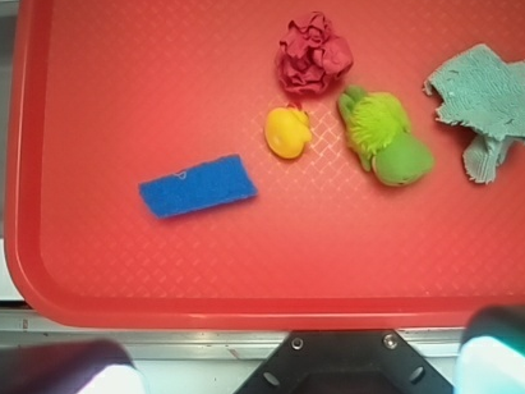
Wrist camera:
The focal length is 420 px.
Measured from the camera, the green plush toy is 26.6 centimetres away.
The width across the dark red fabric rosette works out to 5.1 centimetres.
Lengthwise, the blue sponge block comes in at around 7.2 centimetres.
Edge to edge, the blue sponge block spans 2.8 centimetres.
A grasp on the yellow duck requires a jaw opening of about 3.1 centimetres.
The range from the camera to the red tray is 28.9 centimetres.
